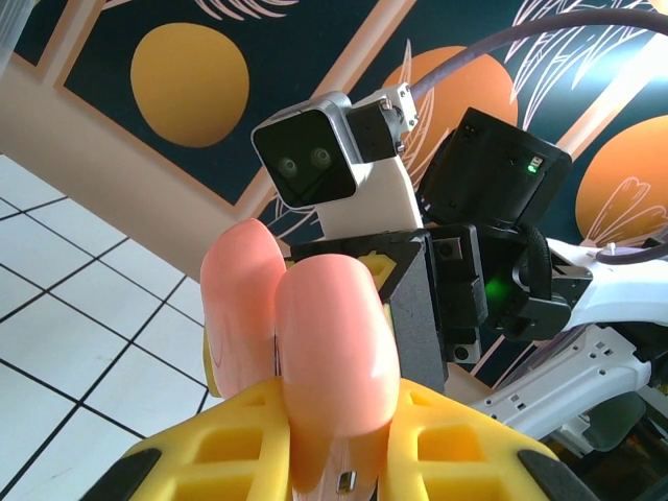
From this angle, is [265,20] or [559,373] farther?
[265,20]

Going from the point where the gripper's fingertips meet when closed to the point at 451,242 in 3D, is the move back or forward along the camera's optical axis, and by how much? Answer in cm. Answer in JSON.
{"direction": "forward", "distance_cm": 8.0}

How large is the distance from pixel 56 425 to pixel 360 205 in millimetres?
319

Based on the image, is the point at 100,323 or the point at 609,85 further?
the point at 609,85

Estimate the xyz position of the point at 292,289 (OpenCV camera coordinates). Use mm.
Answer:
(-7, 7, 78)

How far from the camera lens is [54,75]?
2.008 ft

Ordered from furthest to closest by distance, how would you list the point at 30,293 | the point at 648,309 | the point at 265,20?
the point at 265,20 → the point at 30,293 → the point at 648,309

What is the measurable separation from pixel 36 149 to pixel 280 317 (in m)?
0.740

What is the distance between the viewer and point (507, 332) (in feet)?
0.868

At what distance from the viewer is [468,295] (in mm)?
168

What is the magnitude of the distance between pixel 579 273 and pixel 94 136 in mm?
678

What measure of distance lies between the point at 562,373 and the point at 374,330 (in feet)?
1.432

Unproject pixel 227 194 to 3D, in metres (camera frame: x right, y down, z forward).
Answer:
(-0.171, -0.095, 0.672)

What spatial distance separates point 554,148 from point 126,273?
0.512m

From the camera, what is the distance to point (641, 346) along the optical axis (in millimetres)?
407

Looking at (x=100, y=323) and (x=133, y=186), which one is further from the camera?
(x=133, y=186)

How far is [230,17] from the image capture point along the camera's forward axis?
23.18 inches

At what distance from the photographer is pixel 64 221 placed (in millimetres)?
539

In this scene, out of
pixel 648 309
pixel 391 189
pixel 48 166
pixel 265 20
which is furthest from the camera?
pixel 48 166

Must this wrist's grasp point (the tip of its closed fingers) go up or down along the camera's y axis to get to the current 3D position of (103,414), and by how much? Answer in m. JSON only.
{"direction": "down", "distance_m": 0.109}

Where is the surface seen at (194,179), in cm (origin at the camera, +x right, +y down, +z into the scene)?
(-22.1, -11.9, 66.3)

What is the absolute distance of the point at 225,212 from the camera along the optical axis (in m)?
0.682

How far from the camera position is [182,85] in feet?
2.030

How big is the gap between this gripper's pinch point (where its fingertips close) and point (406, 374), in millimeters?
42

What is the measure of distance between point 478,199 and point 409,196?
6.9 cm

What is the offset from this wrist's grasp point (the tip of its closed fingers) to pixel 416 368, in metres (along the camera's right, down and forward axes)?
(0.027, 0.004, 0.042)

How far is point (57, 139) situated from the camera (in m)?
0.639
